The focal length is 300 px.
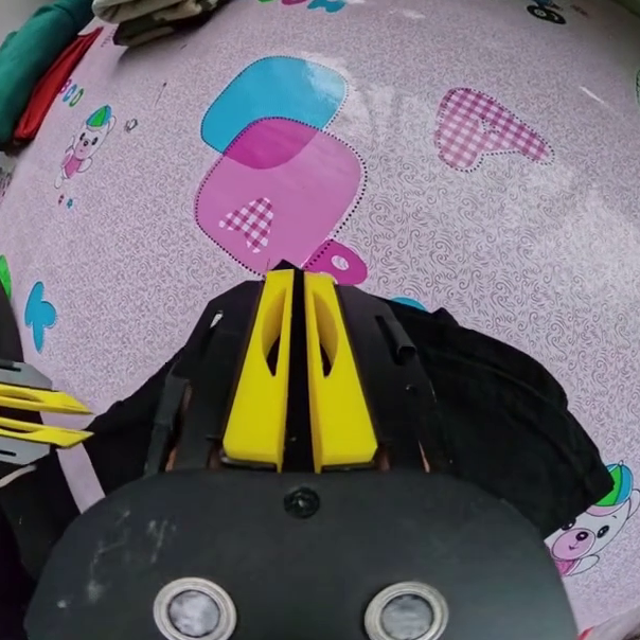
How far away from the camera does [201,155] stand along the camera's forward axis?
28.5 centimetres

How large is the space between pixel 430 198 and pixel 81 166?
520 mm

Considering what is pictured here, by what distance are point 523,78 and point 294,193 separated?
11.26 inches

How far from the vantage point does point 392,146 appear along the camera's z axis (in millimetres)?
237

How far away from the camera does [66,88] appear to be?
404 millimetres

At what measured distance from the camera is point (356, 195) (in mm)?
243

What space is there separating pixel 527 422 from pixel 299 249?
0.749ft

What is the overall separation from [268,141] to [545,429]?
0.355 m

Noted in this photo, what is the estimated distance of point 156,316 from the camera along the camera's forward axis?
0.287 m

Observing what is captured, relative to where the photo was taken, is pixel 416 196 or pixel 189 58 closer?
pixel 416 196

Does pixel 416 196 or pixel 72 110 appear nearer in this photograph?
pixel 416 196

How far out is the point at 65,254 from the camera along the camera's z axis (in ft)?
1.107

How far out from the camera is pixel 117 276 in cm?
30.5

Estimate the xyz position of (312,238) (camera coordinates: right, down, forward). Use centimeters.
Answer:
(-0.7, -7.0, 25.1)

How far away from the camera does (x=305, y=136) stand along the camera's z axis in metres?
0.257

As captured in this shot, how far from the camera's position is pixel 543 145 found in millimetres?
204

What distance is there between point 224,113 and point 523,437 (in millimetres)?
432

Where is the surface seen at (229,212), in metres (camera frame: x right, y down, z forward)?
(-0.090, -0.105, 0.272)

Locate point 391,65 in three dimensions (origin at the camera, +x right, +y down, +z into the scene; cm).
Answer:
(8.2, -26.8, 23.8)

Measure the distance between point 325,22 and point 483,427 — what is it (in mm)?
473

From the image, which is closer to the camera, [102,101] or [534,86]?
[534,86]
